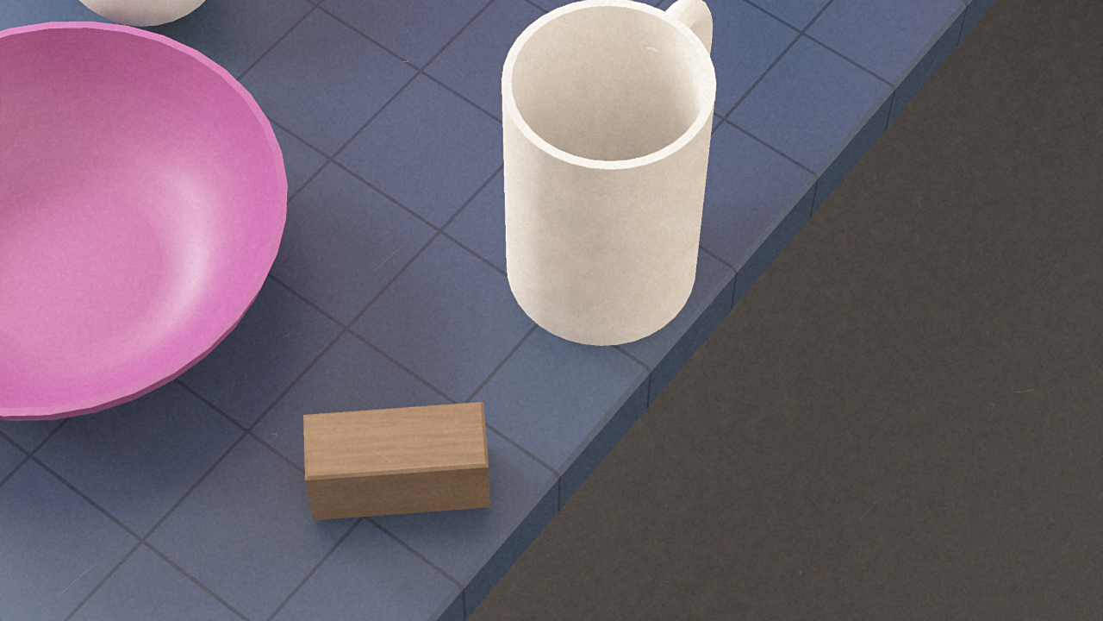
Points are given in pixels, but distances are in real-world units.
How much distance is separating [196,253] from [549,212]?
150 mm

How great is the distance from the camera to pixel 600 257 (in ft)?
2.393

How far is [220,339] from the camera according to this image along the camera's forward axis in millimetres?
732

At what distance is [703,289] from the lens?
2.596ft

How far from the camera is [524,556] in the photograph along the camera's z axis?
1415mm

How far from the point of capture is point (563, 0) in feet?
2.830

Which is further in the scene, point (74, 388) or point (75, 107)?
point (75, 107)

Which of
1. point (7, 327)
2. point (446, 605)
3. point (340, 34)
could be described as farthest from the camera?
point (340, 34)

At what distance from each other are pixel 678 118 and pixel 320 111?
6.14 inches

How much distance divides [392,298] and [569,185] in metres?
0.117

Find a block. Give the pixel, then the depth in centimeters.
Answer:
(396, 461), 71.8 centimeters

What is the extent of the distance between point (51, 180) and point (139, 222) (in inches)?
1.55

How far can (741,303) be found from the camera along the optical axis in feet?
4.980

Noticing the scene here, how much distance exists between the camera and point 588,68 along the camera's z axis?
0.749m

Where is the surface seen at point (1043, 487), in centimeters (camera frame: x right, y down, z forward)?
(32.8, 11.8, 144.2)

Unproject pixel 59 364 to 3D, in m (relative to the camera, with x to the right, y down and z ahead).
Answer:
(-0.175, 0.019, 0.769)

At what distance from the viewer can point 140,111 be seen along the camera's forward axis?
810mm

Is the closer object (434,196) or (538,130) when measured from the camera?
(538,130)
